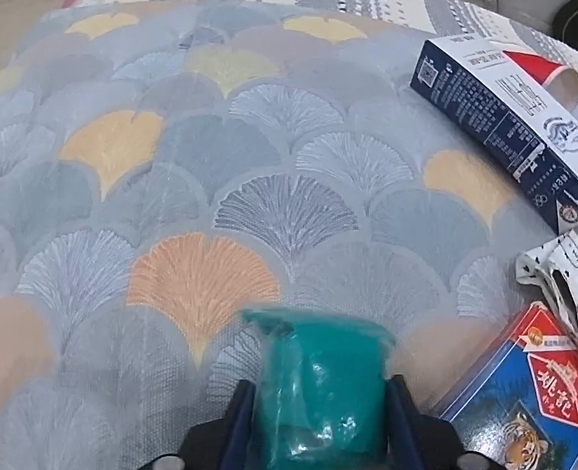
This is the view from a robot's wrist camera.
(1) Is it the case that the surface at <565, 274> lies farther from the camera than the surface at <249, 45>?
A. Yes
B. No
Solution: B
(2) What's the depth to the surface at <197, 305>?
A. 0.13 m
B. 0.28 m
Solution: A
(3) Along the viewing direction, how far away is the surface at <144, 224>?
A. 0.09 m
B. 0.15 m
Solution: B
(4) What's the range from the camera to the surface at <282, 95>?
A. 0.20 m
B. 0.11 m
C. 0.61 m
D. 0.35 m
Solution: A
